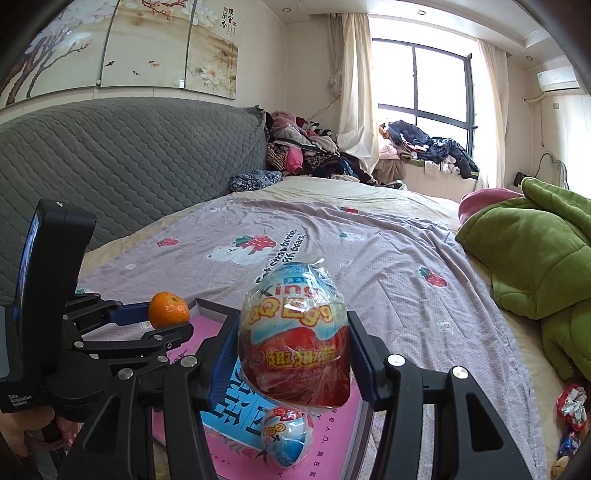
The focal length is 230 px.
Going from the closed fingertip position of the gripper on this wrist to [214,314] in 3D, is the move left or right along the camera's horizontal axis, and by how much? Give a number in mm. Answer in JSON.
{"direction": "left", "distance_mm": 131}

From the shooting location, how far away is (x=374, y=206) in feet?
3.207

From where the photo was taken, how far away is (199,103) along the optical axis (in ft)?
3.401

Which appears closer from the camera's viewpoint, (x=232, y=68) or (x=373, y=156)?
(x=232, y=68)

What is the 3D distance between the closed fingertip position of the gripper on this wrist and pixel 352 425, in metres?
0.173

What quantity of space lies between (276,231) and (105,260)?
533 millimetres

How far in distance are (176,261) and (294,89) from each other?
2.681 meters

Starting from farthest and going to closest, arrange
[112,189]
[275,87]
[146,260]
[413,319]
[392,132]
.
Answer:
1. [392,132]
2. [275,87]
3. [112,189]
4. [146,260]
5. [413,319]

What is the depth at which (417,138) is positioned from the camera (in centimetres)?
228.1

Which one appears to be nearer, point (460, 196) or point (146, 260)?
point (146, 260)

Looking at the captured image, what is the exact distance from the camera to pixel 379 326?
0.339 m

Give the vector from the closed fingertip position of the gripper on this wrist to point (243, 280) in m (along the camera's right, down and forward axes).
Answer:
(-0.102, 0.008, 0.326)

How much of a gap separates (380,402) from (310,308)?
4.7cm

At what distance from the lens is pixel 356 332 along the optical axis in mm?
96

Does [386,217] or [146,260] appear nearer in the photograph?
[146,260]

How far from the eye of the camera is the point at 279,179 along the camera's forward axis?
1.478 meters

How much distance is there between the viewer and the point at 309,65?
199.9 cm

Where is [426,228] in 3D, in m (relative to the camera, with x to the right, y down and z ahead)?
(0.468, -0.105, 0.697)

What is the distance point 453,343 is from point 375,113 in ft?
8.170

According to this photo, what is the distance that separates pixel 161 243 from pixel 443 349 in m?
0.714

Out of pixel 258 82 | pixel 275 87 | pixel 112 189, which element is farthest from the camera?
pixel 275 87

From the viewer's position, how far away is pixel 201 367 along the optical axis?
0.072 meters

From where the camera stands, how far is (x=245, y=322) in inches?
3.77

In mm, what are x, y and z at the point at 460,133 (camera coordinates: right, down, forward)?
(2380, -1788, 2199)

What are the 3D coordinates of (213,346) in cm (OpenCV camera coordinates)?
(-3.3, 3.6, 8.4)

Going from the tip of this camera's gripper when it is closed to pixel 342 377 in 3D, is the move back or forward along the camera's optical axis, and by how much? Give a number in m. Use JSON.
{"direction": "back", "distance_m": 0.042}

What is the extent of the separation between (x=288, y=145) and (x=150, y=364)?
74.74 inches
